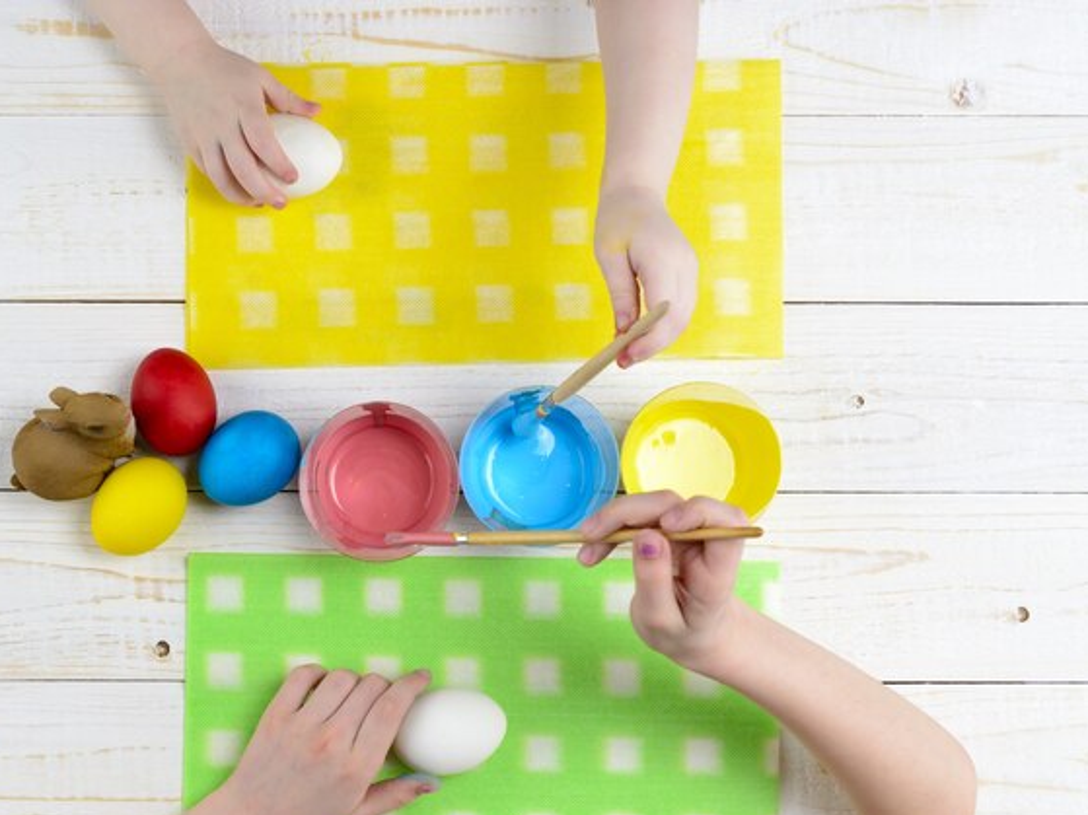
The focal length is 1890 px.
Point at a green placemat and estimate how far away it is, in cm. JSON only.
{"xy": [551, 689], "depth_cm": 97.6}
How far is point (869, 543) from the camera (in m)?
0.979
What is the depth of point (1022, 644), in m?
0.979
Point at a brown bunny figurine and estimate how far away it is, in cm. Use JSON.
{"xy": [72, 444], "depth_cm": 92.5}
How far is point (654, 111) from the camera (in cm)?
93.5
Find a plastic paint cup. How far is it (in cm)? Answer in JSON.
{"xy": [378, 479], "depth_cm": 96.6}
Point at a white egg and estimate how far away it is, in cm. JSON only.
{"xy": [450, 732], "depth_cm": 93.8}
